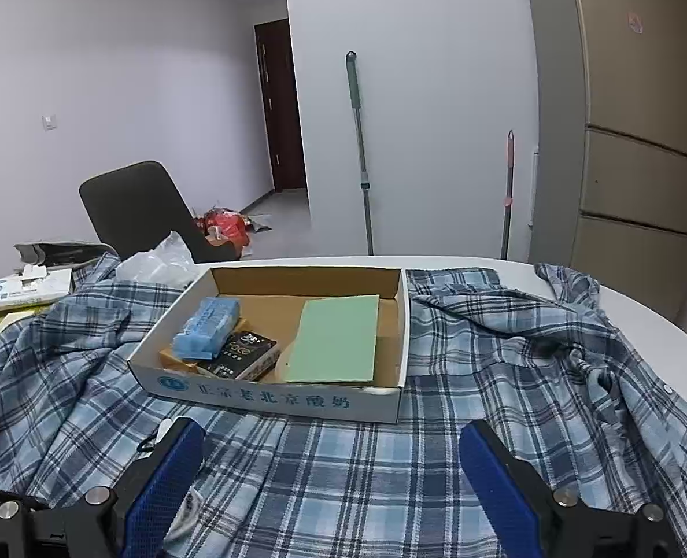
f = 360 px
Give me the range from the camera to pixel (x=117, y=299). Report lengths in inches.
14.4 inches, roughly.
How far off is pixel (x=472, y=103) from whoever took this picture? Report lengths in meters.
1.184 meters from the camera.
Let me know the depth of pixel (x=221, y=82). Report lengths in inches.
Roughly 115.5 inches.
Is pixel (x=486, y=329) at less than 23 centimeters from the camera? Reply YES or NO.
NO
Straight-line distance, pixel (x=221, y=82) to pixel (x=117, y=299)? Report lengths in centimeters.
Somewhere around 334.7 centimeters.
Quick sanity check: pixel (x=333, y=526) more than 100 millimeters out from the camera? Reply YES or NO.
YES
